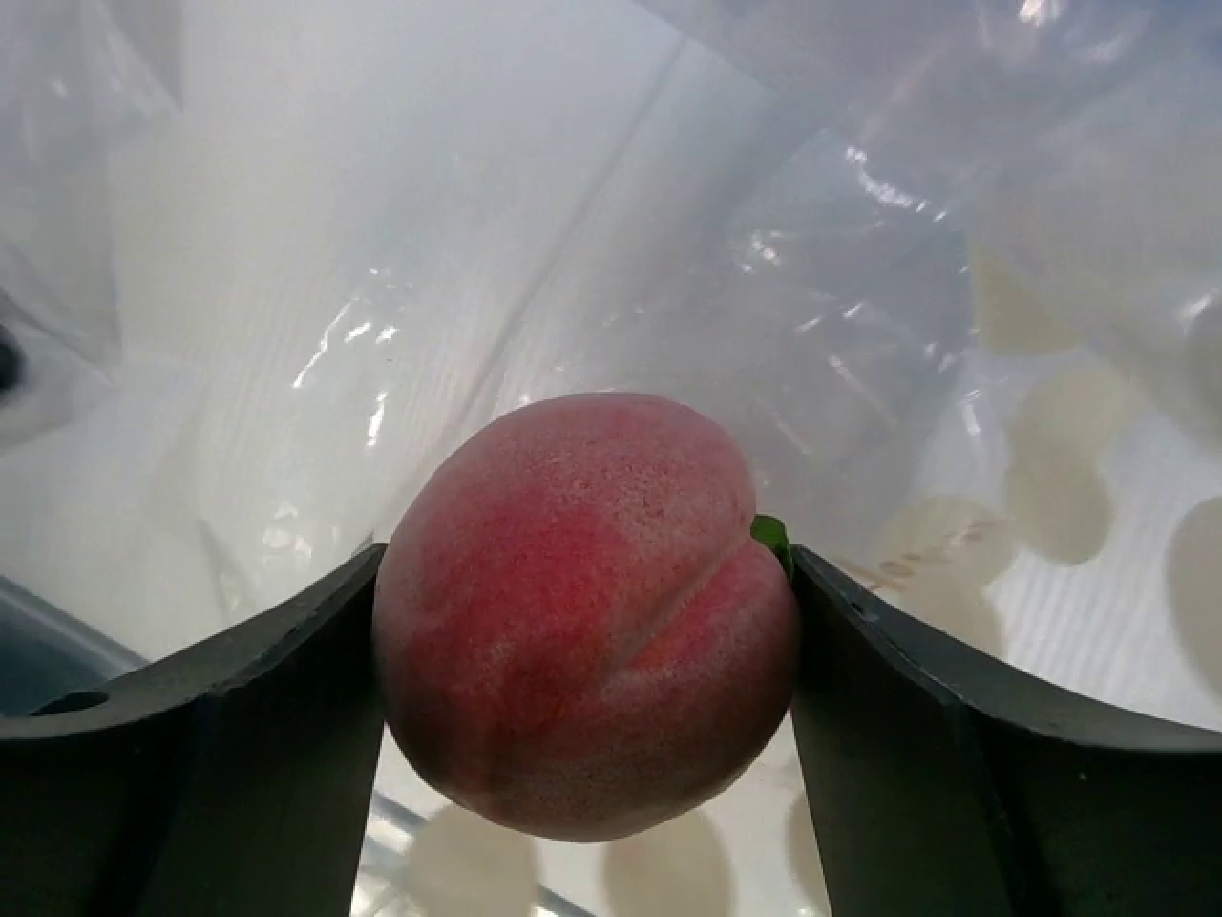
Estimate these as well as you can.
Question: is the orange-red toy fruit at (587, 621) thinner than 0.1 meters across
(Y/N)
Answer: Y.

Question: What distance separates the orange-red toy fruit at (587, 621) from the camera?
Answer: 9.7 centimeters.

